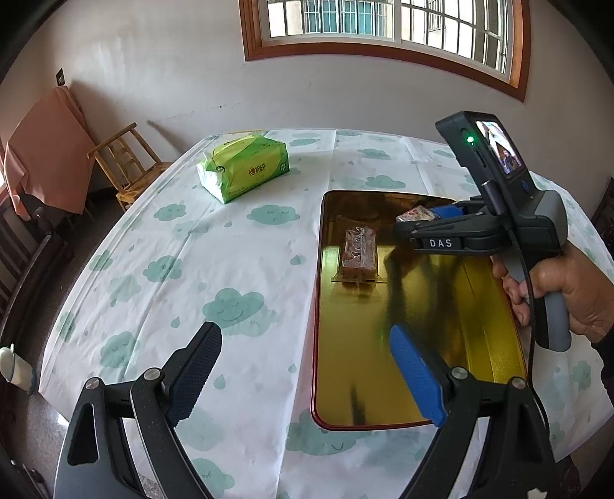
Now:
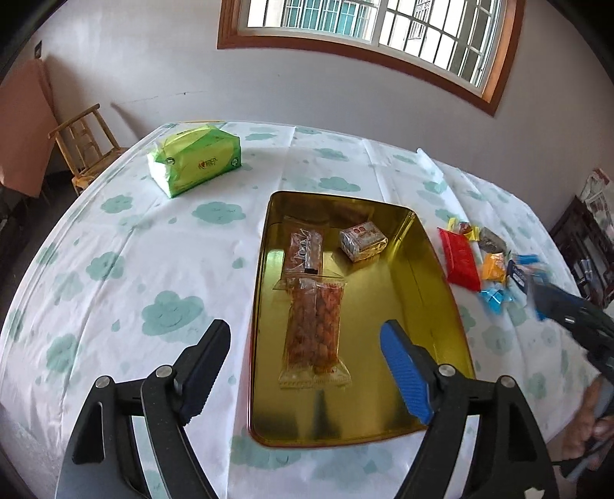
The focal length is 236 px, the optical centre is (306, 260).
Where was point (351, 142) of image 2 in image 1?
[392, 140]
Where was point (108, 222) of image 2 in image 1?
[163, 229]
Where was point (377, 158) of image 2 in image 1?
[418, 154]
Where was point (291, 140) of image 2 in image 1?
[334, 143]
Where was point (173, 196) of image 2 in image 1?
[226, 202]
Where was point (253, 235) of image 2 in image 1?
[309, 233]
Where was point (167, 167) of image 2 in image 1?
[218, 175]
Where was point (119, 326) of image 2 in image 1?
[179, 322]
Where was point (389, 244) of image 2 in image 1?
hidden
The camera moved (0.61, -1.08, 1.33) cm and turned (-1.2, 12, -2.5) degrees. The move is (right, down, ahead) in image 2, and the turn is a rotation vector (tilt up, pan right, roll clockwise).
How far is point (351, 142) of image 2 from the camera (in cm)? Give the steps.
Same point in image 1: (392, 140)
Lens distortion: too large to triangulate
Estimated depth ≈ 51.0 cm
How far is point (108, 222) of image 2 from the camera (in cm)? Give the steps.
Same point in image 1: (163, 229)
Lens distortion: too large to triangulate
Estimated depth ≈ 25.1 cm
